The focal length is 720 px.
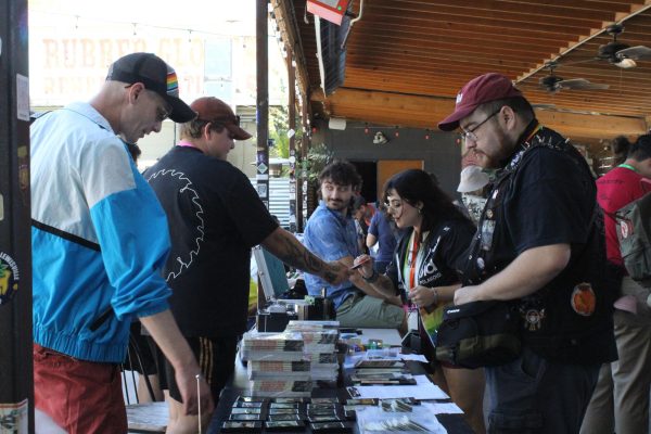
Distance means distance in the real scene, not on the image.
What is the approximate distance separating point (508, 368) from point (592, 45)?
25.9ft

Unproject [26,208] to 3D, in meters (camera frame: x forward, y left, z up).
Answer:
(1.02, 0.43, 0.01)

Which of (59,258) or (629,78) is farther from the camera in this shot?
(629,78)

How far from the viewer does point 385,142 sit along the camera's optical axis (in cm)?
1892

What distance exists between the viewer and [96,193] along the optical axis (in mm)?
1705

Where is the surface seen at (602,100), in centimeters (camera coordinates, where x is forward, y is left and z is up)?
(1280, -494, 208)

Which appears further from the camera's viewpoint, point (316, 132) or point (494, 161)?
point (316, 132)

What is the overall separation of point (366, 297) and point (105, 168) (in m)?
2.57

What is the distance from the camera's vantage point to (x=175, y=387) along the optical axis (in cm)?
245

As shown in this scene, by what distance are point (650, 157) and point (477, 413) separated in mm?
1831

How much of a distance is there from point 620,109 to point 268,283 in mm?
11878

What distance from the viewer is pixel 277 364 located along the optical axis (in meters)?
2.30

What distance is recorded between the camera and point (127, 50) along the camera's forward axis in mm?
15820

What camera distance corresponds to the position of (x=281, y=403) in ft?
7.22

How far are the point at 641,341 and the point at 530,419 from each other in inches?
95.6

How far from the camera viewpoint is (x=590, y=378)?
199 centimetres

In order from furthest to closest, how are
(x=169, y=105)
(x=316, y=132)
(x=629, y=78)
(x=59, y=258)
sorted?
(x=316, y=132)
(x=629, y=78)
(x=169, y=105)
(x=59, y=258)

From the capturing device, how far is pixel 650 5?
6723 millimetres

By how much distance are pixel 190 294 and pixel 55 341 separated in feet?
2.71

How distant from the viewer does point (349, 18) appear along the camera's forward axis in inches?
246

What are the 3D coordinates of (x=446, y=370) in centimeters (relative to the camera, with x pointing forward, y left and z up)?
(330, -56, -70)

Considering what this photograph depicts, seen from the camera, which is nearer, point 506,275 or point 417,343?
point 506,275

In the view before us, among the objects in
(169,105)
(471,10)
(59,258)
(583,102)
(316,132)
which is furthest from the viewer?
(316,132)
